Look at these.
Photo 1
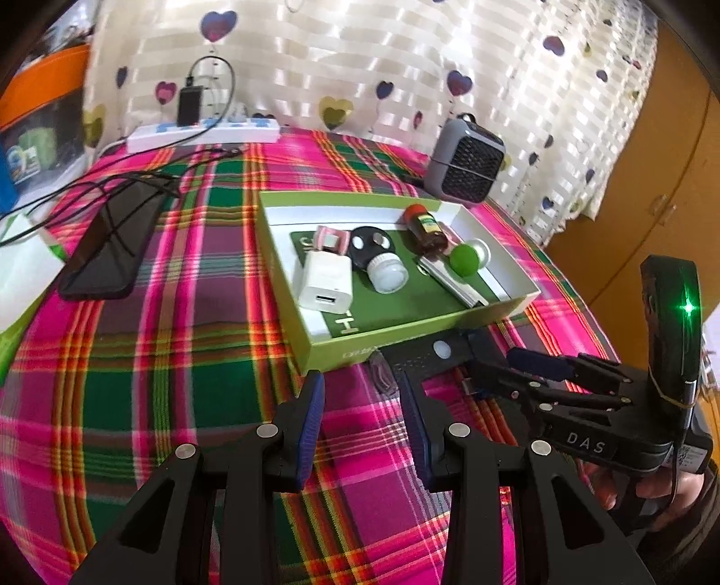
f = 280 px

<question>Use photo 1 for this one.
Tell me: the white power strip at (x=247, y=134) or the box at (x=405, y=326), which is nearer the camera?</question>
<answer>box</answer>
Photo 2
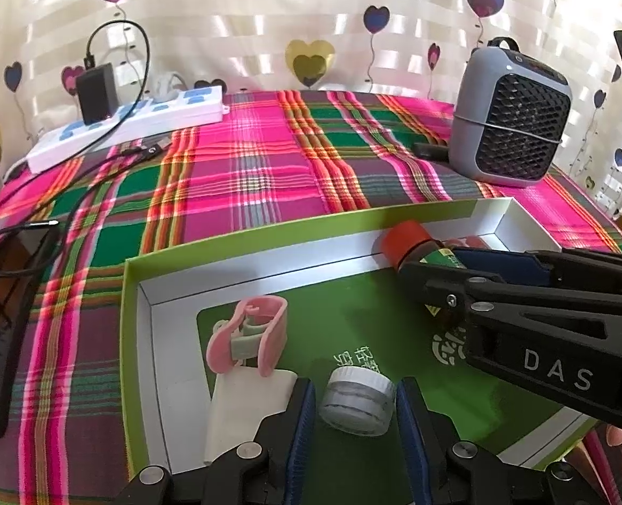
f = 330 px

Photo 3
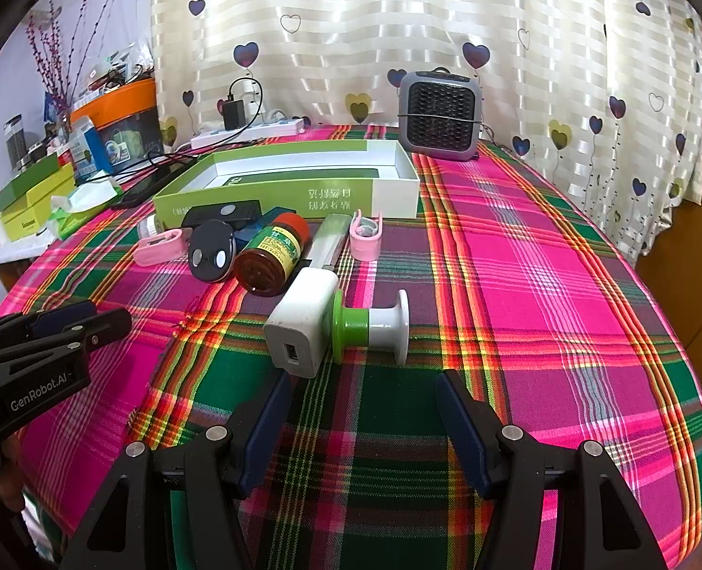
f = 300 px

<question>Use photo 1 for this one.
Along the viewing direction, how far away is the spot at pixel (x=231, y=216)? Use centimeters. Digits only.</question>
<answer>22.1</answer>
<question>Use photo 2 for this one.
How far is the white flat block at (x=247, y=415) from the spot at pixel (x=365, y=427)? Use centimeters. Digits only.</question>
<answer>4.3</answer>
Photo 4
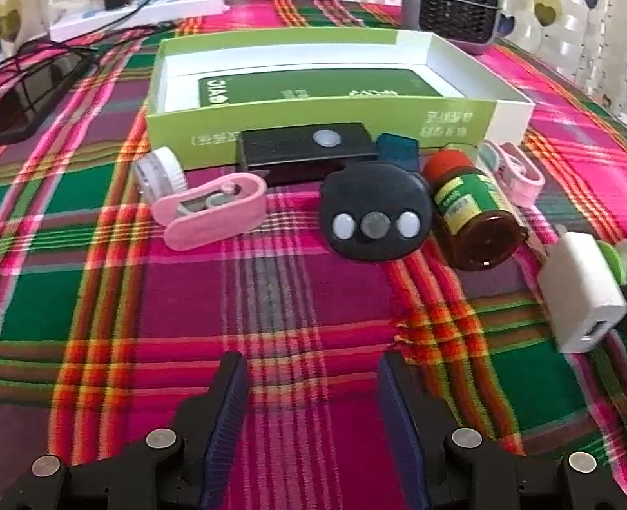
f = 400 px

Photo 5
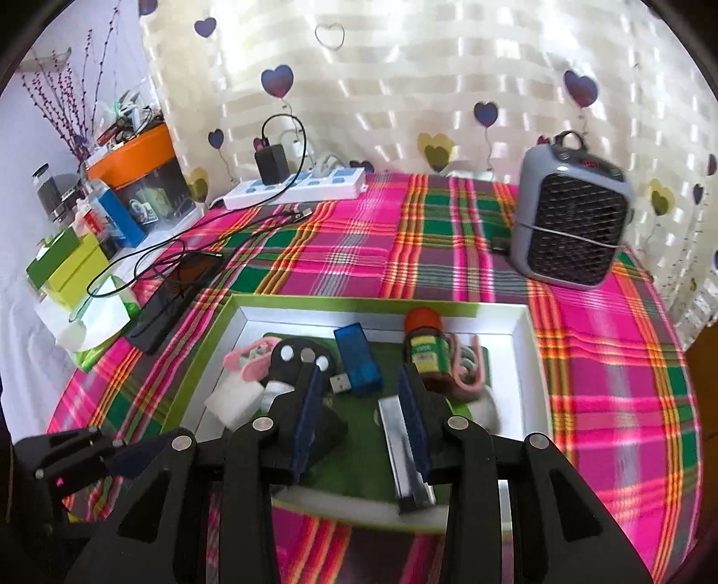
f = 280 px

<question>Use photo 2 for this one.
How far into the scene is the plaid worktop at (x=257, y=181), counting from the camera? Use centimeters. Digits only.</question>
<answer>24.2</answer>
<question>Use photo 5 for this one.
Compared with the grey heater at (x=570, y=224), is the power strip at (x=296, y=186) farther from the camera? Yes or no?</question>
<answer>Yes.</answer>
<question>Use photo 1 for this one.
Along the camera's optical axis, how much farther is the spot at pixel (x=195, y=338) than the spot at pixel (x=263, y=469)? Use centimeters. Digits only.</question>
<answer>8.1</answer>
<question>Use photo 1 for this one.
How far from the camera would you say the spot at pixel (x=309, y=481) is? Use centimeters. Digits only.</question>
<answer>11.5</answer>
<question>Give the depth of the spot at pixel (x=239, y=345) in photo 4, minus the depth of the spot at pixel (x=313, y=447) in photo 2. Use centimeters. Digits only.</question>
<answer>2.1</answer>
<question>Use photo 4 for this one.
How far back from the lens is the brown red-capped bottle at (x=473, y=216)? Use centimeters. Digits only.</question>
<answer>14.8</answer>
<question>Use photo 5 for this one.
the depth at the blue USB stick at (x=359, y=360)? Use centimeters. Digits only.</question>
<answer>18.5</answer>
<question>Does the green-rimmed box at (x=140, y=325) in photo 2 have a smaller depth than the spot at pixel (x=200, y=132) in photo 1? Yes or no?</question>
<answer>Yes.</answer>
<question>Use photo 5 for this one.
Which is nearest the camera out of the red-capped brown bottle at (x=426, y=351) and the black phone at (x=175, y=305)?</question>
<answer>red-capped brown bottle</answer>
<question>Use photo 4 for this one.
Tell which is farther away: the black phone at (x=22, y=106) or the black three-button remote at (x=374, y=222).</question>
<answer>black phone</answer>
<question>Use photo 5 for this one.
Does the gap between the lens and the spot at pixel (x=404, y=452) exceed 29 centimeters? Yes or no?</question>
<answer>No.</answer>
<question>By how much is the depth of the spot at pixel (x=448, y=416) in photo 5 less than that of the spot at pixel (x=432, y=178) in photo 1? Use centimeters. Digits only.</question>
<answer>27.7</answer>
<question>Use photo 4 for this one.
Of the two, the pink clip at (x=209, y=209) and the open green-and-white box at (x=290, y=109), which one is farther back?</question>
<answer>open green-and-white box</answer>
